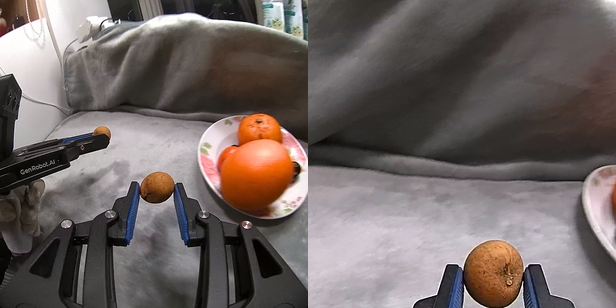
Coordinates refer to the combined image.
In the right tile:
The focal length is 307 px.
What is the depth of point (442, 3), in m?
0.178
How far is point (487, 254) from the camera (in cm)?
11.7
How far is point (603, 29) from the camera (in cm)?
21.7
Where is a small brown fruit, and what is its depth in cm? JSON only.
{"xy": [494, 272], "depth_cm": 11.3}
